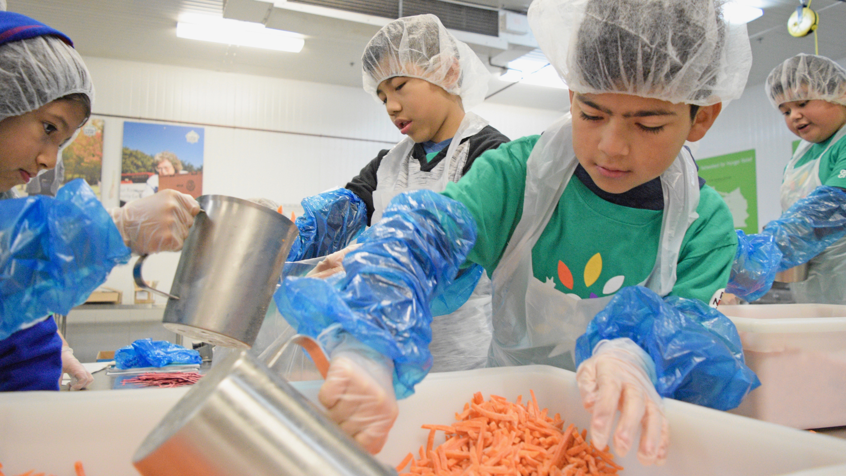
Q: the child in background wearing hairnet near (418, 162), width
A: roughly 0.409m
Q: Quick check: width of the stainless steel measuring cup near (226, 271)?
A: roughly 0.151m
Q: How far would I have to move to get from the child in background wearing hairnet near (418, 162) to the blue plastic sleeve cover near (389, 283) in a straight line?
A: roughly 0.625m
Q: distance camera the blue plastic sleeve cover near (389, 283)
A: roughly 0.602m
